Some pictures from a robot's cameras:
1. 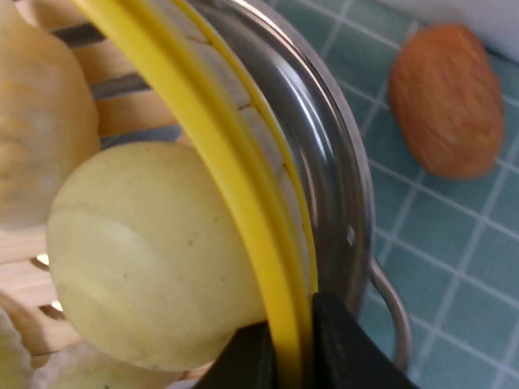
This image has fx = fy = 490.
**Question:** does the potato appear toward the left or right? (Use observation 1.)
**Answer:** right

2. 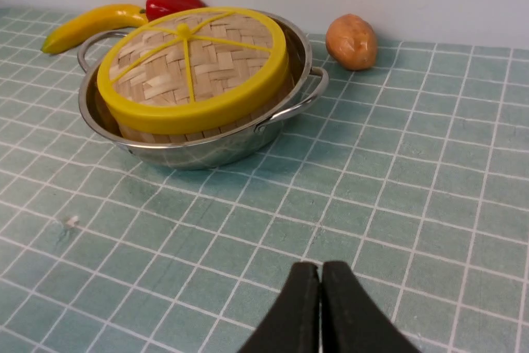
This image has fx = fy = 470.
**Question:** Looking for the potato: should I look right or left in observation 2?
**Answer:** right

